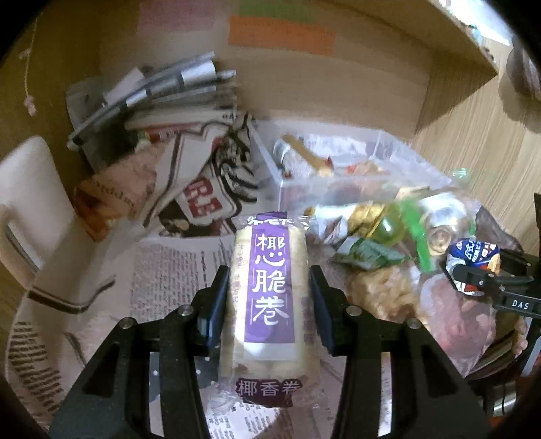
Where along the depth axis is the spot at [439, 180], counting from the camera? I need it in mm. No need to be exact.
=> 218 millimeters
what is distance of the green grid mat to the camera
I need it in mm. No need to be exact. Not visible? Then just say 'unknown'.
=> unknown
